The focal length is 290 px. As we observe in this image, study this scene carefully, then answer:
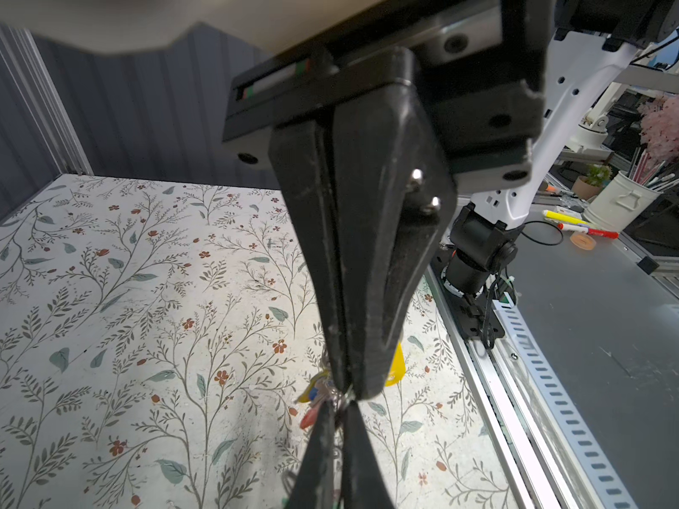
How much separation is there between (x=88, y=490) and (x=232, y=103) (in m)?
0.34

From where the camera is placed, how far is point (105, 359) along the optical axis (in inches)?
13.13

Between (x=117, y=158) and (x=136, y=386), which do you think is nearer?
(x=136, y=386)

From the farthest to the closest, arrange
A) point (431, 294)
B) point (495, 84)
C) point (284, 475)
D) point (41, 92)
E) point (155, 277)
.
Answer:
1. point (41, 92)
2. point (431, 294)
3. point (155, 277)
4. point (284, 475)
5. point (495, 84)

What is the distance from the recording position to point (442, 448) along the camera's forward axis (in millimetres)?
321

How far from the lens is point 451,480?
0.30 m

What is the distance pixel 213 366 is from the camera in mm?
348

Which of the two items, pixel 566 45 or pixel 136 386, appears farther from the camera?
pixel 136 386

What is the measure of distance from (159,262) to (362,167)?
0.47 meters

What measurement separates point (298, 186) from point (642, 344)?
655 millimetres

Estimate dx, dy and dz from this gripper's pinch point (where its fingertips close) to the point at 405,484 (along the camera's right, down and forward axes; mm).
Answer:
(69, 168, 198)

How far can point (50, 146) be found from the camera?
0.57m

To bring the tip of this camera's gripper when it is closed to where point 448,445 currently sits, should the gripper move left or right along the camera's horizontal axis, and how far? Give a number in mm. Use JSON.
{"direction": "right", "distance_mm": 125}

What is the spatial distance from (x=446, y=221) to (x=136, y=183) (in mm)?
672

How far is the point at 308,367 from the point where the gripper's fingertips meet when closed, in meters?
0.28

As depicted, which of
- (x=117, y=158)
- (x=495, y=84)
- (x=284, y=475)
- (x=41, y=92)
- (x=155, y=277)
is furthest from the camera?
(x=117, y=158)

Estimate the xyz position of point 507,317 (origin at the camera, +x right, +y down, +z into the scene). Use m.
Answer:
(0.274, 0.096, 0.471)

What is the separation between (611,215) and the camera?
69.4cm

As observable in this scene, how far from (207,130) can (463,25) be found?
649 millimetres

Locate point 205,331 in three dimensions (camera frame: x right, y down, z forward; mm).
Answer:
(-178, 95, 377)

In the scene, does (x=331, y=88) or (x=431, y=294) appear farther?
(x=431, y=294)

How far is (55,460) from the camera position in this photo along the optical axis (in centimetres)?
26.4

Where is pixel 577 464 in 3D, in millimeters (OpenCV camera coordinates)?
(272, 224, 329)

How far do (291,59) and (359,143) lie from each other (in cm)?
4.3

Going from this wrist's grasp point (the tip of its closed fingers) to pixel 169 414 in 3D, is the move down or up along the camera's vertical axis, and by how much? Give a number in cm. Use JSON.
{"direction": "down", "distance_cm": 10.9}

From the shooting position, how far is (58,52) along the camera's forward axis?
504 mm

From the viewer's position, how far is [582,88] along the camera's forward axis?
0.929 feet
